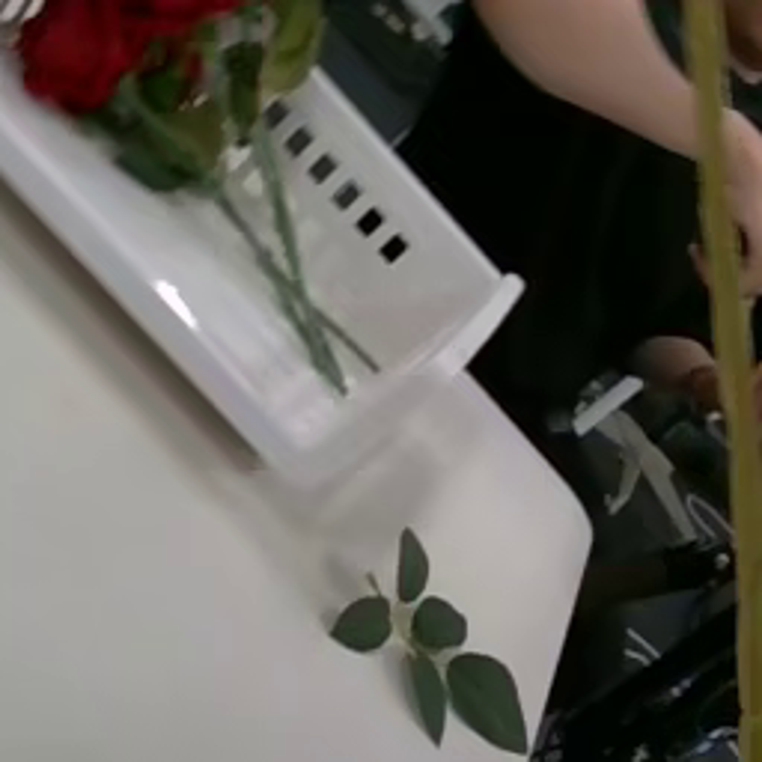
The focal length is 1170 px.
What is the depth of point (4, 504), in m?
0.477
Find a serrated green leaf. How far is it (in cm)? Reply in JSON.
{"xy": [486, 698], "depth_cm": 64.7}
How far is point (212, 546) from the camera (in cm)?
56.6
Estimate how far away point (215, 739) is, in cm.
48.2
